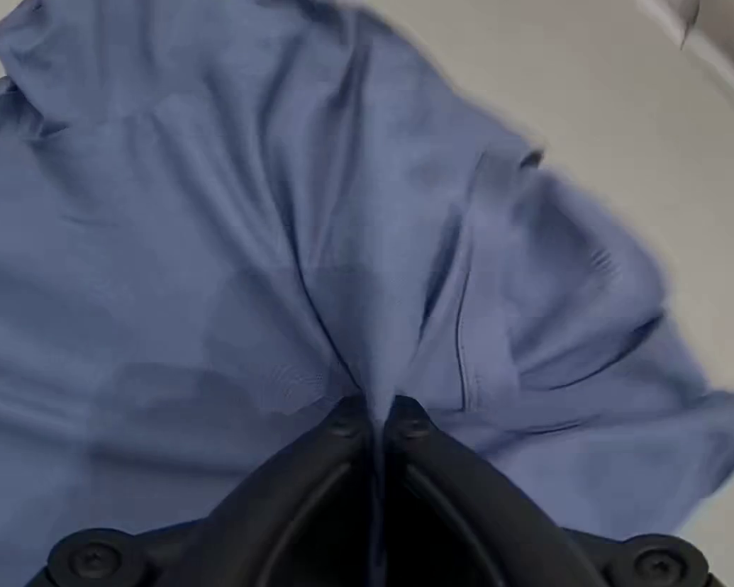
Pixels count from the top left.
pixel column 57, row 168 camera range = 132 millimeters
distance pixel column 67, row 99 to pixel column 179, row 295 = 111 millimeters
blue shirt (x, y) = column 144, row 255
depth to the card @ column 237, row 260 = Not found
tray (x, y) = No tray visible
